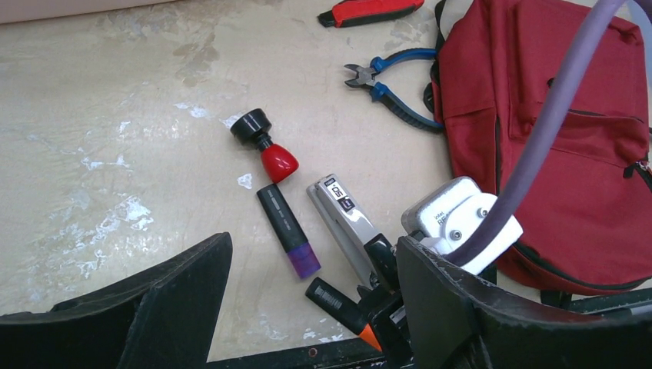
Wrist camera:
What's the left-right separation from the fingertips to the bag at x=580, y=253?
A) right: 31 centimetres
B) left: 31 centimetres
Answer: A
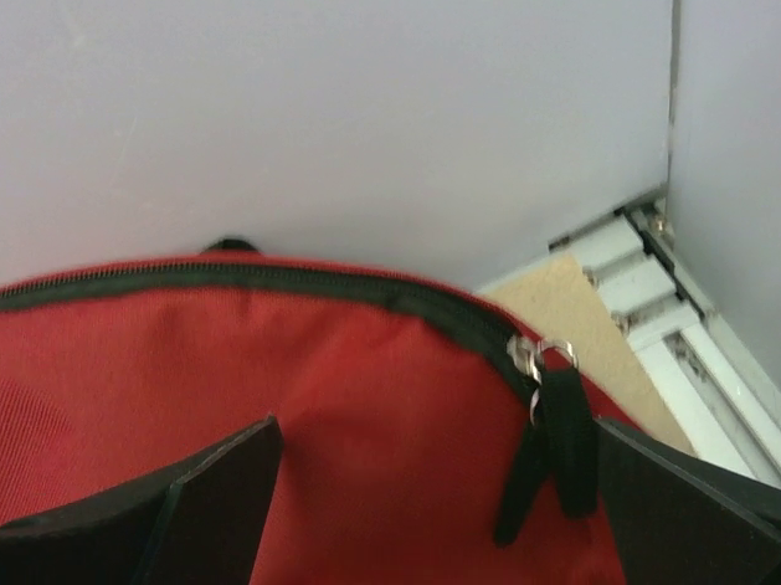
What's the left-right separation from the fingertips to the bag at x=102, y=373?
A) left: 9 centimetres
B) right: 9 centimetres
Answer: A
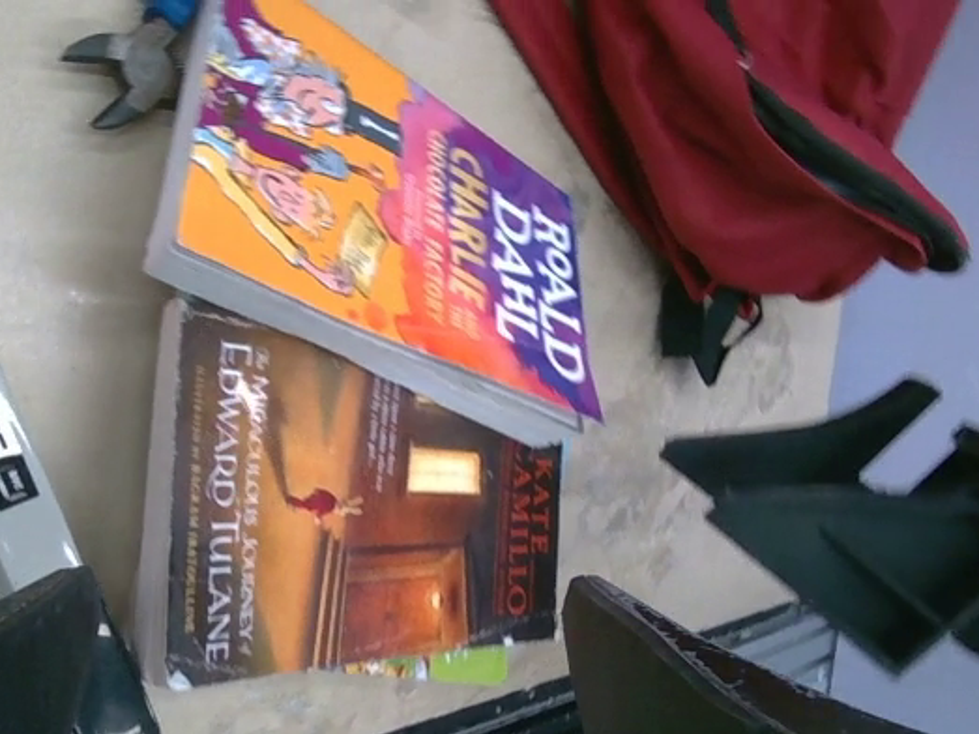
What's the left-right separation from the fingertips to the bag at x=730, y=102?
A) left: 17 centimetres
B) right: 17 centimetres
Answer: B
